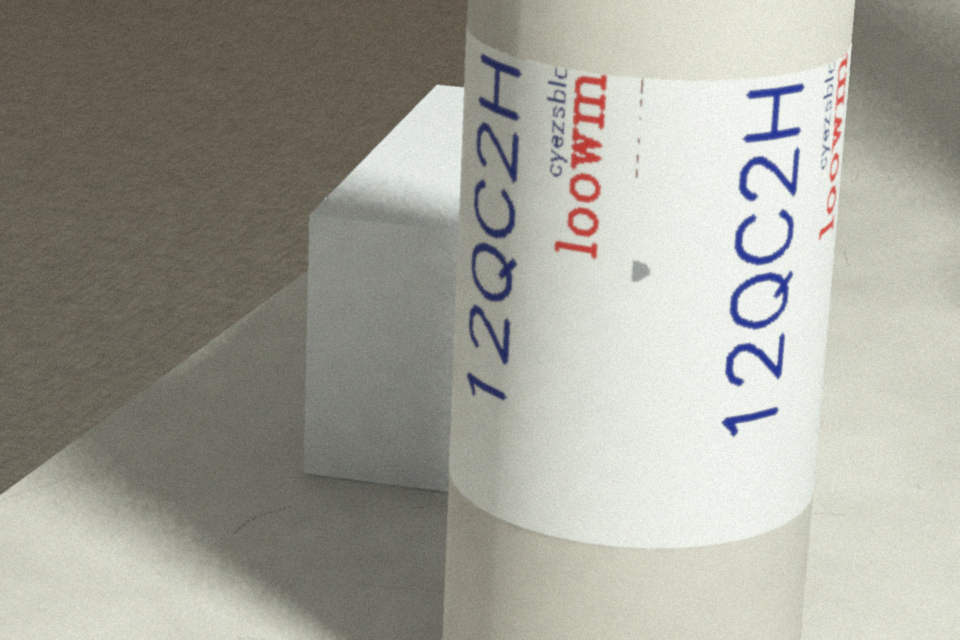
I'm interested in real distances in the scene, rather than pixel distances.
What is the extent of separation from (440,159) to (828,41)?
16.7 cm

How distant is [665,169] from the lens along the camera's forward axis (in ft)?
1.43

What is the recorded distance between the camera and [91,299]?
2.62m

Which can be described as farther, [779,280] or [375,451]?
[375,451]

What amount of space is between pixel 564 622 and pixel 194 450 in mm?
148

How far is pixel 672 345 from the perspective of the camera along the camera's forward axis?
444mm

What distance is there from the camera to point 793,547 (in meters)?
0.47

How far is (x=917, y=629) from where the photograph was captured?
1.722 feet

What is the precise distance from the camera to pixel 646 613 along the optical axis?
1.507 ft

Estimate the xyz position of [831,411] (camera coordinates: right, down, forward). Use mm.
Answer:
(75, 20, 625)

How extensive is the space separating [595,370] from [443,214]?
0.12m

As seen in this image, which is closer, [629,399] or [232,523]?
[629,399]

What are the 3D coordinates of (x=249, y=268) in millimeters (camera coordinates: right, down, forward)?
(-213, -48, 2714)

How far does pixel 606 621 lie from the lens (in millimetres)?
460

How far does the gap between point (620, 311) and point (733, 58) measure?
0.04 m

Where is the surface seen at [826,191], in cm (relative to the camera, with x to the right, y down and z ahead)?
(5.3, -2.0, 45.2)

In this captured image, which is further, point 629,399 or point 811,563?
point 811,563

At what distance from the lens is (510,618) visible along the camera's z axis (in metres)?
0.47

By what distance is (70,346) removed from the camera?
8.203 feet

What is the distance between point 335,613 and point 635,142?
0.418ft

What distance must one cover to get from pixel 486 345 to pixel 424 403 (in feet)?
0.37
